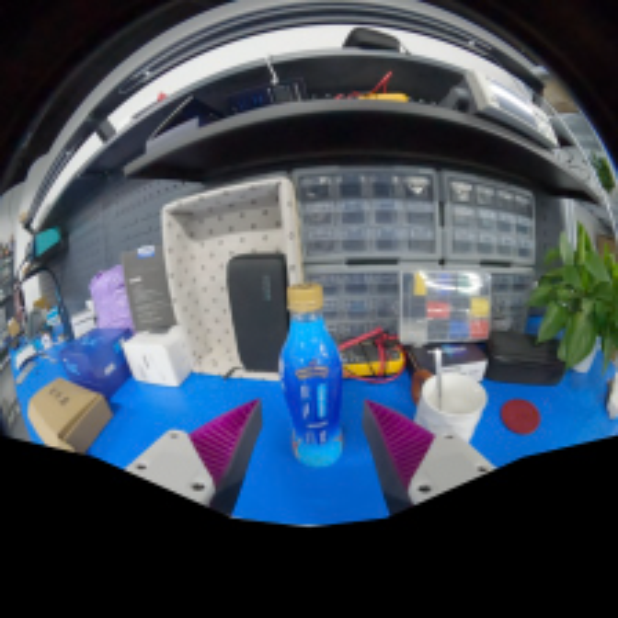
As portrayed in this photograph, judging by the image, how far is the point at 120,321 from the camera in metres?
0.54

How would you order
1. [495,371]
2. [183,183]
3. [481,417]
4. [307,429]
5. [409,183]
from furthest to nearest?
1. [183,183]
2. [409,183]
3. [495,371]
4. [481,417]
5. [307,429]

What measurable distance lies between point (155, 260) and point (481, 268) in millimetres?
752

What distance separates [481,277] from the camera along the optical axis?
40.0cm

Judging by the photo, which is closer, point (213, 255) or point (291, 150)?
point (291, 150)

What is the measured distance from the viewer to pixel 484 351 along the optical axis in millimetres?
385

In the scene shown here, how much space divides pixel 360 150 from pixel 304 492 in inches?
22.45

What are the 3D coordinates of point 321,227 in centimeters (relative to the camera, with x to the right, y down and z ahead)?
(2.1, -15.8, 45.8)

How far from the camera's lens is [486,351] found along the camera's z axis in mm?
378

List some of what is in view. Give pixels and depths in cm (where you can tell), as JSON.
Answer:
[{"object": "blue plastic bottle", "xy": [315, 384], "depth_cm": 20.7}, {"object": "green plant", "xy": [580, 304]}, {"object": "small bowl", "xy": [522, 420]}, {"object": "white box", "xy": [158, 354], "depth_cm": 41.4}, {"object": "perforated panel", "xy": [97, 230]}, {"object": "white cup", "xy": [451, 401], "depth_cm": 23.1}]

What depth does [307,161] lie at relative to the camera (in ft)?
1.56

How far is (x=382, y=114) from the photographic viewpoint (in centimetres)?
22.9

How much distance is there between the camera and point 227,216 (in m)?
0.45

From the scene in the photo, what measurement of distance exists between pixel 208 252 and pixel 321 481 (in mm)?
470

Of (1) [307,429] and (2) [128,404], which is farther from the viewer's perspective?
(2) [128,404]

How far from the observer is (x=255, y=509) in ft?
0.65

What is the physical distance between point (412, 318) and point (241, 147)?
448 mm

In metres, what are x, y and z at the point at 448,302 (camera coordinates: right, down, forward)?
(0.270, -0.011, 0.419)
